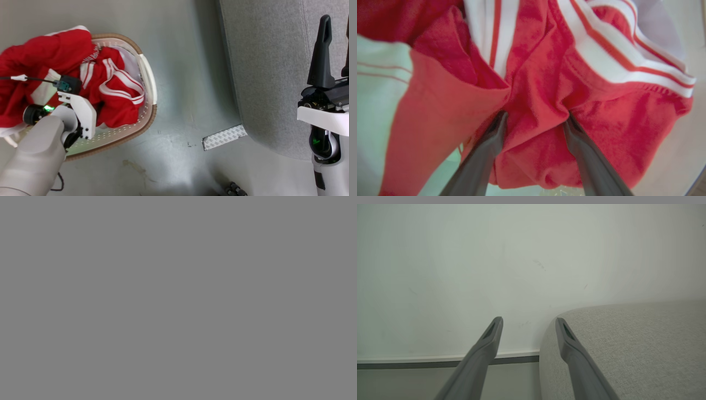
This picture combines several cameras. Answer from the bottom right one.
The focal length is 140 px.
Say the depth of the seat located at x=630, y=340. It's 207 mm away.
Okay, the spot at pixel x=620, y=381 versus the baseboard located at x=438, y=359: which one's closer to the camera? The spot at pixel x=620, y=381, by the look of it.
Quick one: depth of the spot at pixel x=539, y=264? About 425 mm from the camera.
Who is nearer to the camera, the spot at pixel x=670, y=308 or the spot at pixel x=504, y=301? The spot at pixel x=670, y=308, I think.
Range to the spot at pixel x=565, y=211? About 373 mm.
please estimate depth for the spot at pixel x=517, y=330 It's 522 mm away.
